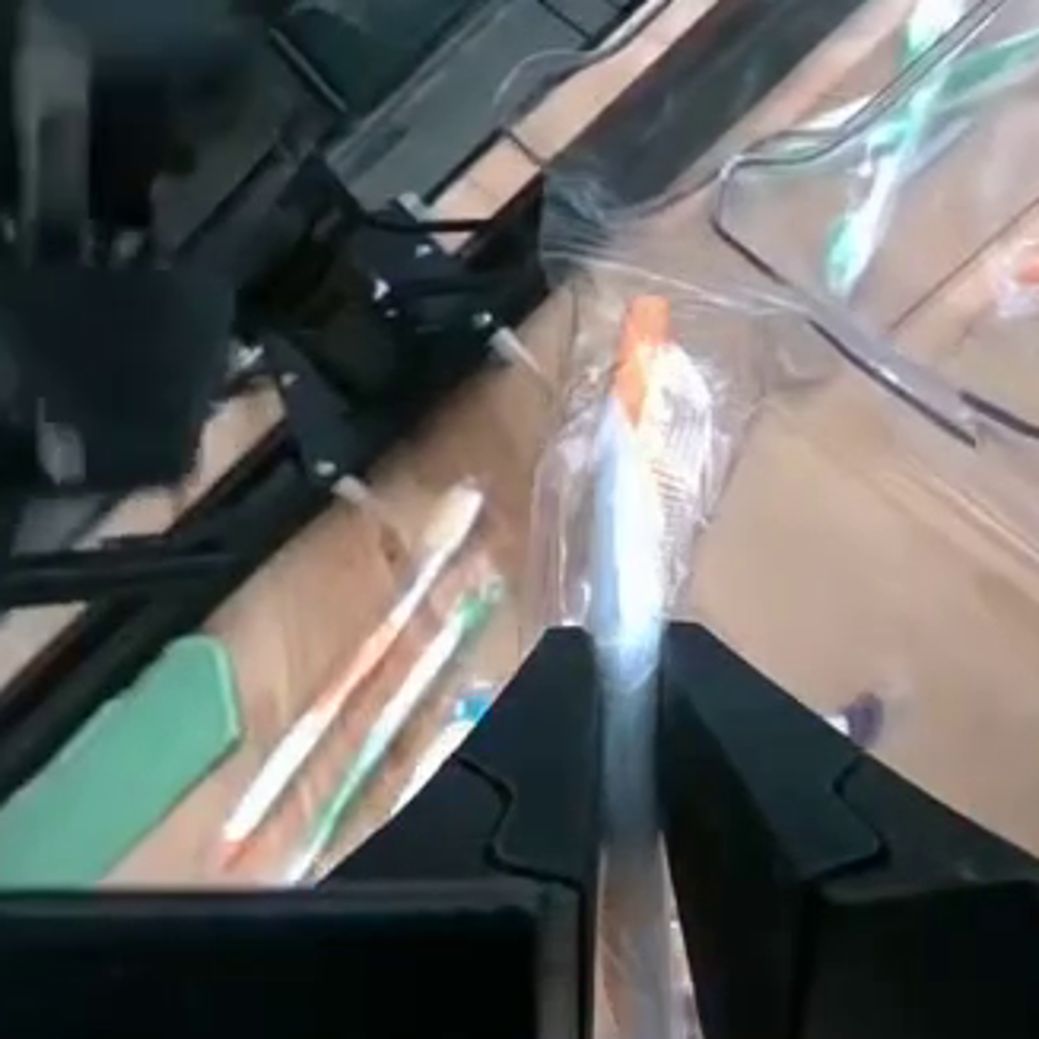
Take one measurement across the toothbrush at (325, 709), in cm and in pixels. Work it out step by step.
Real size ≈ 18.8 cm
Edge pixels: (223, 860), (475, 489)
Size in pixels = √((475 − 223)² + (860 − 489)²) = 448 px
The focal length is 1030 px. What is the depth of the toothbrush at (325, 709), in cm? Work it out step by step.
Depth = focal length × real size / size in pixels = 1030 × 18.8 / 448 = 43.2 cm
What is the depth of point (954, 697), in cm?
27.8
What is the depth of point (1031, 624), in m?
0.276
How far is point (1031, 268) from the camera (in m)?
0.346
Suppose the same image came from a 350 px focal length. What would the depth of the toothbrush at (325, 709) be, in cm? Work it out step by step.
Depth = focal length × real size / size in pixels = 350 × 18.8 / 448 = 14.7 cm
